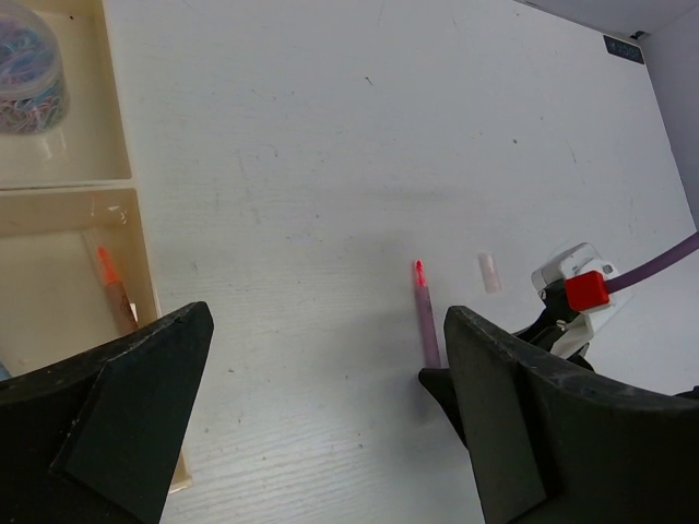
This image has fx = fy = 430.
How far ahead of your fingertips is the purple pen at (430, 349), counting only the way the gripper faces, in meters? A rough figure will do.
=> 0.11 meters along the approach axis.
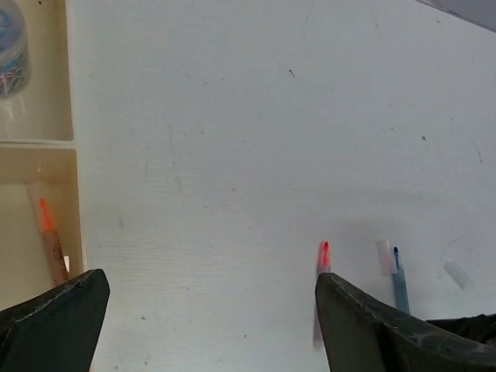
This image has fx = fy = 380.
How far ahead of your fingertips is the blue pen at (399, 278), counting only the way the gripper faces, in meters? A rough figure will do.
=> 0.15 meters along the approach axis.
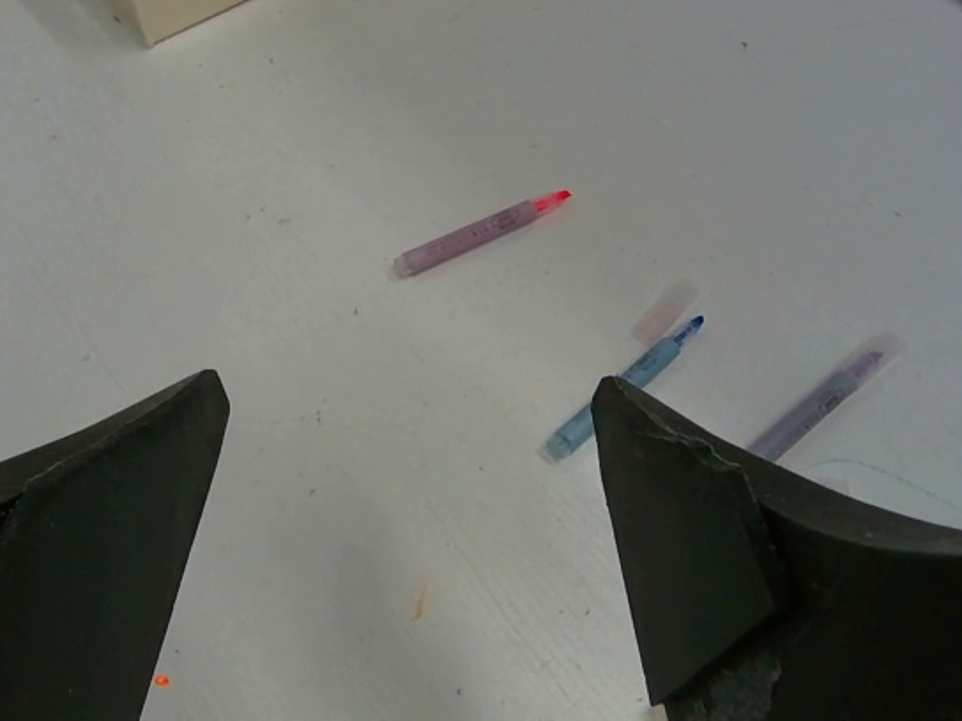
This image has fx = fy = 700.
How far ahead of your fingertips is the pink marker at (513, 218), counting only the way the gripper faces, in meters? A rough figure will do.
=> 0.19 meters along the approach axis.
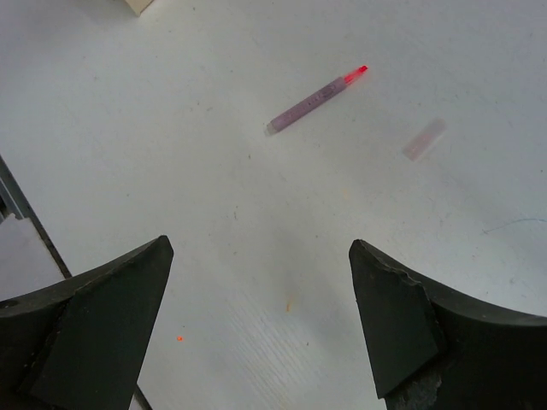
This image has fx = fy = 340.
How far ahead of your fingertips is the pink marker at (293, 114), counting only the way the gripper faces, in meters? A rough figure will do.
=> 0.18 meters along the approach axis.
